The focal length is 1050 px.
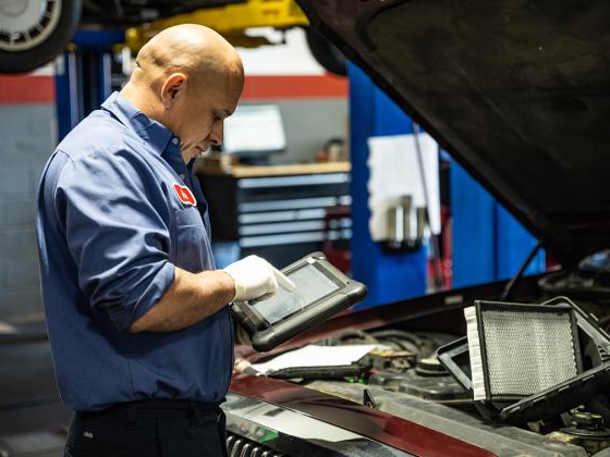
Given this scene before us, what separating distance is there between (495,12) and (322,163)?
6535 mm

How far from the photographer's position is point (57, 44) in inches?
173

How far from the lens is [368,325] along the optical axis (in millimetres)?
2720

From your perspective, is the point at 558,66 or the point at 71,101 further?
the point at 71,101

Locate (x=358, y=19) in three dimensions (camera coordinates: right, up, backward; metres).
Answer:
(0.12, 0.46, -2.30)

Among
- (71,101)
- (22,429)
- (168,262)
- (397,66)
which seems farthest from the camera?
(71,101)

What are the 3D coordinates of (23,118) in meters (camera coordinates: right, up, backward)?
(-1.85, 0.73, -6.91)

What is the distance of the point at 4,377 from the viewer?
213 inches

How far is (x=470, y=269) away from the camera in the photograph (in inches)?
194

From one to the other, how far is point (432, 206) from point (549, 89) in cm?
230

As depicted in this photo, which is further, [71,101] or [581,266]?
[71,101]

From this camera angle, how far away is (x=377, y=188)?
455 centimetres

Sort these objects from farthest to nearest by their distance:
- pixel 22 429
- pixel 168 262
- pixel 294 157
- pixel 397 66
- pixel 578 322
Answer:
pixel 294 157 > pixel 22 429 > pixel 397 66 > pixel 578 322 > pixel 168 262

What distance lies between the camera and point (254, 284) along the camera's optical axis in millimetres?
1692

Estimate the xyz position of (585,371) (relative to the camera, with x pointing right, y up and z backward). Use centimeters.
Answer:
(53, -27, -199)

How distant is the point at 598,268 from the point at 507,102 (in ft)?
1.97

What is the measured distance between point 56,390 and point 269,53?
4.68m

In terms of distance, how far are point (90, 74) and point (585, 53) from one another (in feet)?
16.4

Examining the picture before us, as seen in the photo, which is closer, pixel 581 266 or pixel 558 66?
pixel 558 66

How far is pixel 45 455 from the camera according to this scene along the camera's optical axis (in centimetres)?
393

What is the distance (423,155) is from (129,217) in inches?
125

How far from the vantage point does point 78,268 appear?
1.56m

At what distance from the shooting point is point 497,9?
211 cm
